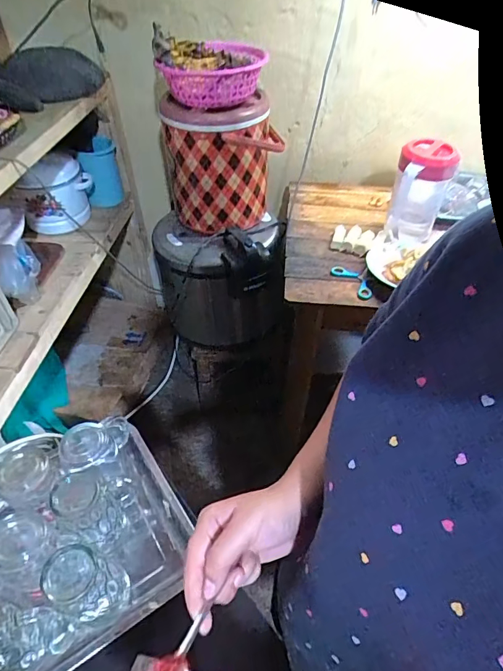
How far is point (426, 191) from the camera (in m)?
0.96
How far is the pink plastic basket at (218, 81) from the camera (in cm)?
105.9
